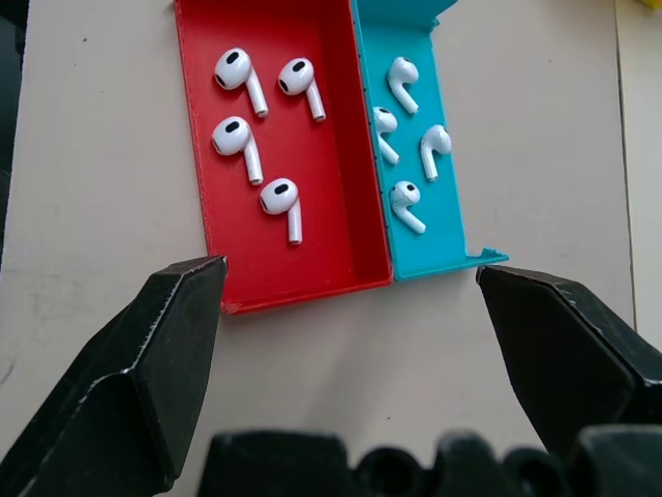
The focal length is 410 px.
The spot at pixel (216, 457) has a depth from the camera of 4.6cm.
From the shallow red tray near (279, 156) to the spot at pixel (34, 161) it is 9.9cm.
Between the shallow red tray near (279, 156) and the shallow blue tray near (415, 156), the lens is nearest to the shallow red tray.
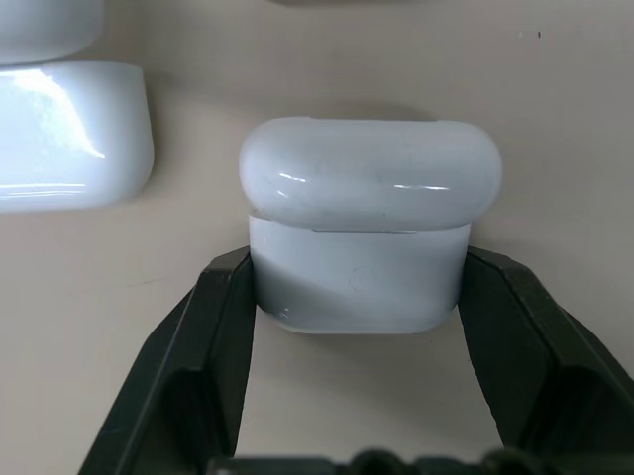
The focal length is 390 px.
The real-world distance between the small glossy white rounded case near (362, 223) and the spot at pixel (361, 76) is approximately 3.4cm.
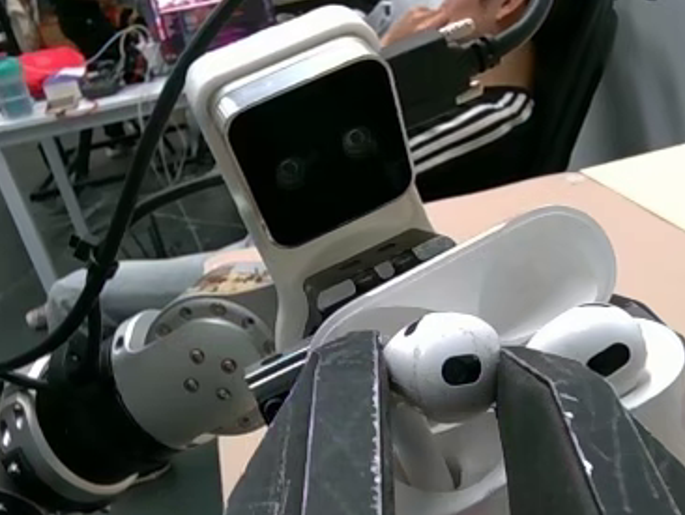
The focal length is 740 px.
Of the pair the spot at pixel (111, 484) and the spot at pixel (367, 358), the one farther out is the spot at pixel (111, 484).
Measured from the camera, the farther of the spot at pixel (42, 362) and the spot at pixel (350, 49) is the spot at pixel (42, 362).
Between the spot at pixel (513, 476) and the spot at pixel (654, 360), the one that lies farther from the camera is the spot at pixel (654, 360).
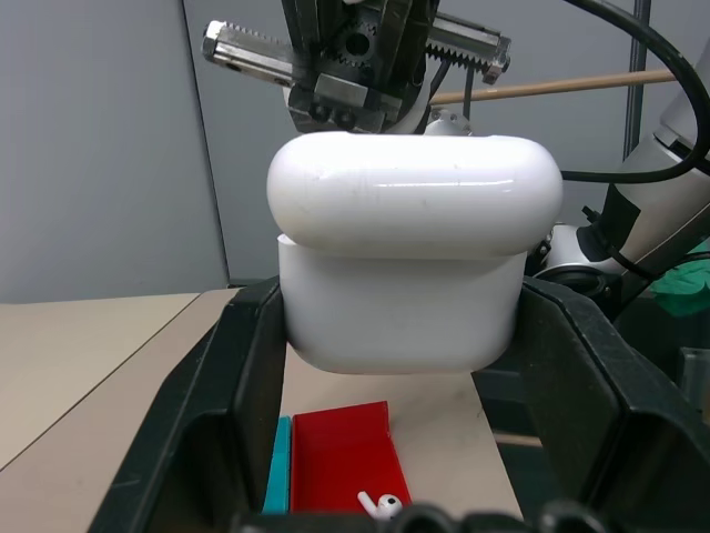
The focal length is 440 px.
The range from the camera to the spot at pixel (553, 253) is 33.7cm.
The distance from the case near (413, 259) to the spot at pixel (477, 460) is 26.6cm.
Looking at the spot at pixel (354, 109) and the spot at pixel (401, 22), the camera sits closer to the spot at pixel (401, 22).
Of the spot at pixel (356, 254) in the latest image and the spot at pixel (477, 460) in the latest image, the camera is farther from the spot at pixel (477, 460) in the latest image.
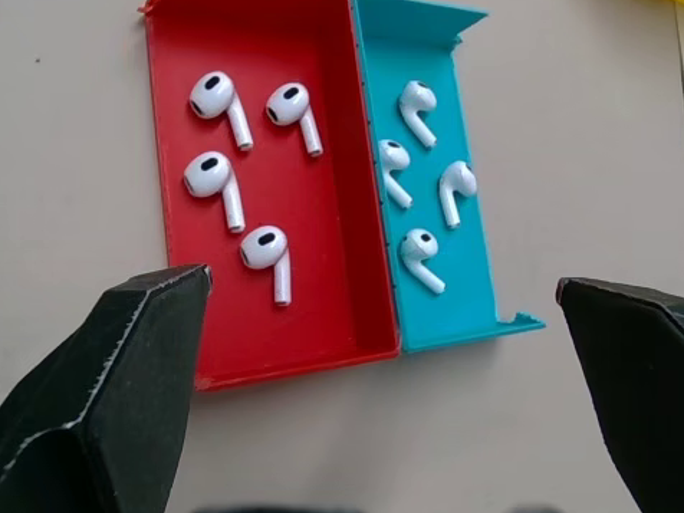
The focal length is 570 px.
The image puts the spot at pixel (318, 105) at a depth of 24.0cm.
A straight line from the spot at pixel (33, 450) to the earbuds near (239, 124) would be 17.8cm long.
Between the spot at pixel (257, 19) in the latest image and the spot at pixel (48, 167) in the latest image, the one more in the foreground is the spot at pixel (48, 167) in the latest image.
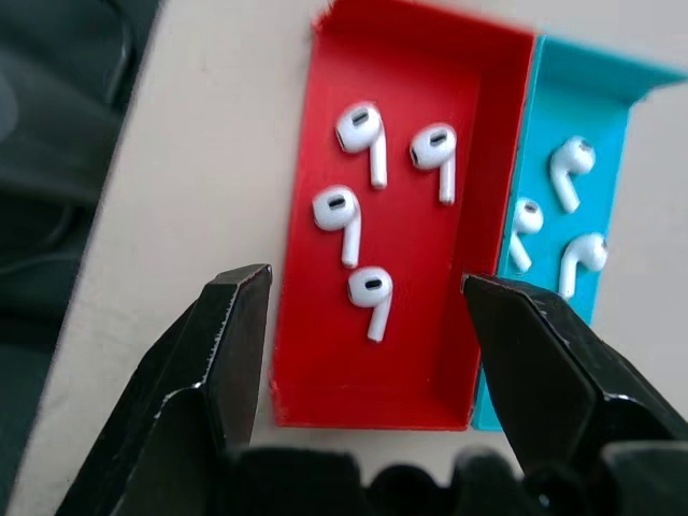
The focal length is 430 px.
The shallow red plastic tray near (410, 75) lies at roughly 16.8cm from the camera.
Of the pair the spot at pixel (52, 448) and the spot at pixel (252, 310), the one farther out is the spot at pixel (52, 448).
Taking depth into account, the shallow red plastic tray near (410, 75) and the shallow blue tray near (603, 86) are 8.5cm apart.
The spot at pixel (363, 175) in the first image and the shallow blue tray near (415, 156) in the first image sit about 5.3cm from each other.
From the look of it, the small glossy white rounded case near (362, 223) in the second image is 7.6cm from the camera.
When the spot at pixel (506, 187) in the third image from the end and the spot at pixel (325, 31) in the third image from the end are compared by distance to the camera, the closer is the spot at pixel (506, 187) in the third image from the end.
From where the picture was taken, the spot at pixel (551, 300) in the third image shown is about 16.2cm away.
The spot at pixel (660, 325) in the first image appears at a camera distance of 29.8cm.
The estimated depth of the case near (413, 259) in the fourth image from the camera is 7.8cm.
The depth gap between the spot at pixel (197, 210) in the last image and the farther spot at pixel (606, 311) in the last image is 3.6cm.
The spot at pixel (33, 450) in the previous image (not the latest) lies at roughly 5.6cm from the camera.
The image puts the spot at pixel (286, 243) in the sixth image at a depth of 16.8cm.
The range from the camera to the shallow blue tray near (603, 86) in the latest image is 17.9cm.
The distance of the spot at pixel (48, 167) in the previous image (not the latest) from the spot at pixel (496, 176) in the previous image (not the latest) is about 19.6cm.
